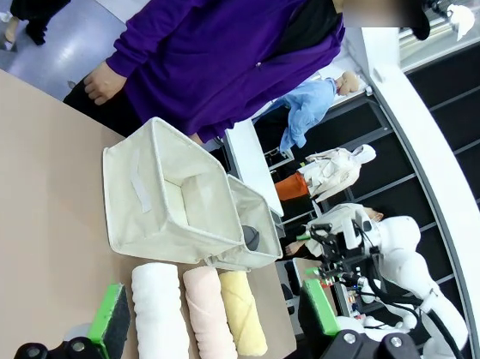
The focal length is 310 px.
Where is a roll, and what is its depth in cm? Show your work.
Position in the image: (207, 312)
Endpoints: (191, 322), (225, 314)
Apparent size = √((225 - 191)² + (322 - 314)²) = 35 px
True size ≈ 7.0 cm
Distance from the camera = focal length · true size / apparent size = 310 · 7.0 / 35 = 62.0 cm
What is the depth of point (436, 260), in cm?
335.6
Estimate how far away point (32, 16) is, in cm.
135.2
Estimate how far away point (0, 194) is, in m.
0.356
